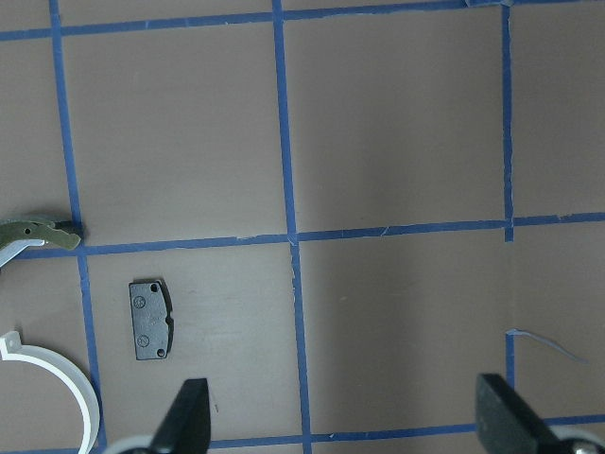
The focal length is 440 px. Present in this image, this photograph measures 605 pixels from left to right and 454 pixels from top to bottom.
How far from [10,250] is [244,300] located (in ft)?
0.856

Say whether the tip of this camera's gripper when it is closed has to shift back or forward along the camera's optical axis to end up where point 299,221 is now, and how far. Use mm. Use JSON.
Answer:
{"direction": "forward", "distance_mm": 332}

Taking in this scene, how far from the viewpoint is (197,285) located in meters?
0.499

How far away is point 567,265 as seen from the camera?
49.8cm

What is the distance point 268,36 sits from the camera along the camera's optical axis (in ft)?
1.552

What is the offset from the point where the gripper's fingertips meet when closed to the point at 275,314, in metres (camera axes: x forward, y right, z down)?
(0.343, -0.046, 0.041)

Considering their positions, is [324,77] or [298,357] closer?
[324,77]

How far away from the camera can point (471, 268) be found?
49.8 cm

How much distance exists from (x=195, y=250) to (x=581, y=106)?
0.457m

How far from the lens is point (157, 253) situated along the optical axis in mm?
496

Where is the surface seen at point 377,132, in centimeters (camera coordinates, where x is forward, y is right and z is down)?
(48.3, 8.0, -10.6)

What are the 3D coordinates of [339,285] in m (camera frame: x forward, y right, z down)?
(0.500, 0.040, 0.064)

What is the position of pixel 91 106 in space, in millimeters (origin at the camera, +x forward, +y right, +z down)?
(479, -234, -134)

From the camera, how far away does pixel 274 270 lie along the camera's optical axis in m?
0.498

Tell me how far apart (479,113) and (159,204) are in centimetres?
36.9

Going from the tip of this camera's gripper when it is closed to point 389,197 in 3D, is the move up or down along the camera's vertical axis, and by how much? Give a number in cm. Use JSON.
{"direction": "up", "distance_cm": 9.3}

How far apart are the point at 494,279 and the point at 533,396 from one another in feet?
0.490

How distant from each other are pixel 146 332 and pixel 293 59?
344mm

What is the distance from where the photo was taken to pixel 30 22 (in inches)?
18.49

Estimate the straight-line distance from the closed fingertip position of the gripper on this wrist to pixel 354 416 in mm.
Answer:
393

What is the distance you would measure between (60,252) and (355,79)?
0.381 meters

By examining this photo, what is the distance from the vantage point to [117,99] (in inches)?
18.85

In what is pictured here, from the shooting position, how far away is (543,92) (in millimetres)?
479
